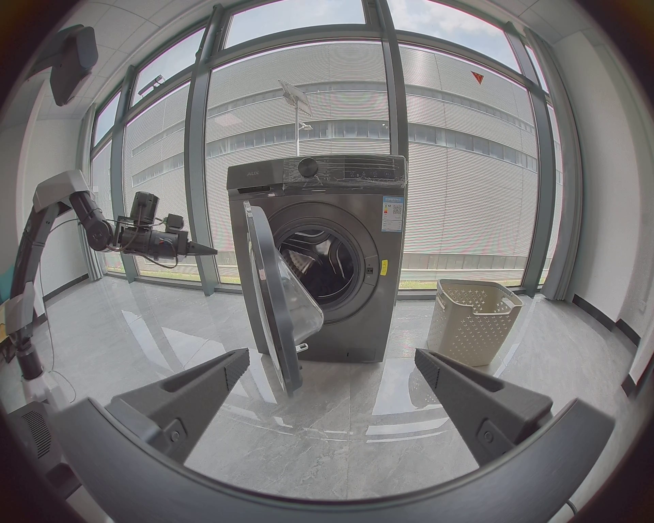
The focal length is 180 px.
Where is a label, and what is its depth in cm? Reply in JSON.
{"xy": [391, 204], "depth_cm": 50.9}
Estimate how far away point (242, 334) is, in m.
0.93
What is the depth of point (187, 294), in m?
1.34
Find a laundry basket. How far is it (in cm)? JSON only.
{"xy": [473, 318], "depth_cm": 54.9}
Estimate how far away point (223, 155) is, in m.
1.12
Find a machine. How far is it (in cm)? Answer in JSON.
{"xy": [335, 211], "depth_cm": 53.6}
